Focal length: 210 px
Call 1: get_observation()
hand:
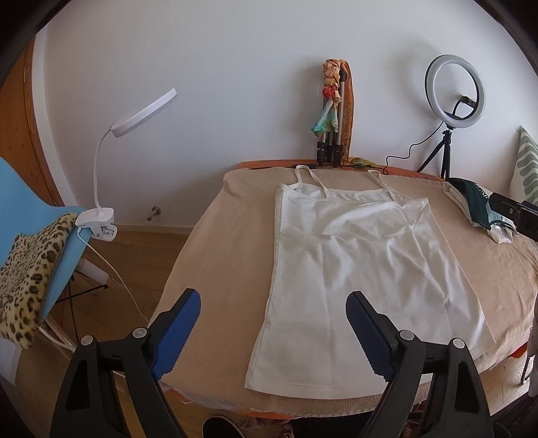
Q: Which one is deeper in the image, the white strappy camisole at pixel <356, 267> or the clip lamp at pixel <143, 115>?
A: the white strappy camisole
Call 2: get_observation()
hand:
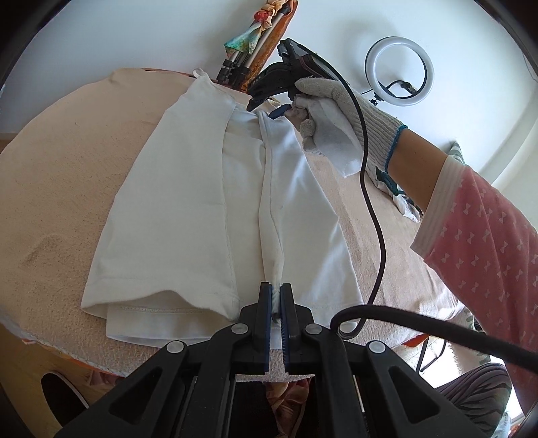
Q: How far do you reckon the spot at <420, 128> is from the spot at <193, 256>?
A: 97.3 centimetres
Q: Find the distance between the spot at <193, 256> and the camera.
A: 12.4 centimetres
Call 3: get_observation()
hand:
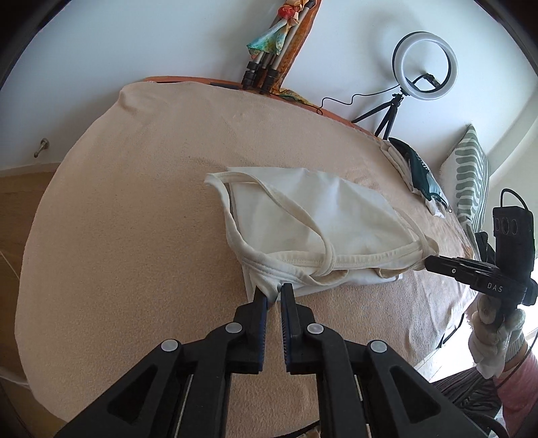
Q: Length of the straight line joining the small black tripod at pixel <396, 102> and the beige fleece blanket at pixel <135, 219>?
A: 73.6 centimetres
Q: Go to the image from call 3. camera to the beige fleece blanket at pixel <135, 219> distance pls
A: 15.6 centimetres
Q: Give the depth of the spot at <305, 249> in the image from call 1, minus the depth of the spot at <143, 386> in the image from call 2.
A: 27.5 centimetres
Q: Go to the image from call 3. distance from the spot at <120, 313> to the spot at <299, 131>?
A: 37.8 centimetres
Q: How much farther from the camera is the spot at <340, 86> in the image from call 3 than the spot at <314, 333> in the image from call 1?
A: 26.0 centimetres
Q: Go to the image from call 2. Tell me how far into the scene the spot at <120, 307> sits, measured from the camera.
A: 8.4 centimetres
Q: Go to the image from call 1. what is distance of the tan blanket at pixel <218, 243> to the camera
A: 36.3 centimetres
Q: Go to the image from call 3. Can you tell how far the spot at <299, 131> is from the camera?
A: 35.0 centimetres
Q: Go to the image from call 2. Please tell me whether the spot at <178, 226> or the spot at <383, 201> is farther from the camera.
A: the spot at <383, 201>
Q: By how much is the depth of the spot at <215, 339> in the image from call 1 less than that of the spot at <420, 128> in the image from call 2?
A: 40.0 centimetres
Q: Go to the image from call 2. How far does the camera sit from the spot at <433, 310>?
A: 25.3 centimetres
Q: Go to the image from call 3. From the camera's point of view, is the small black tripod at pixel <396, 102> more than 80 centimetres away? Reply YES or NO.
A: NO
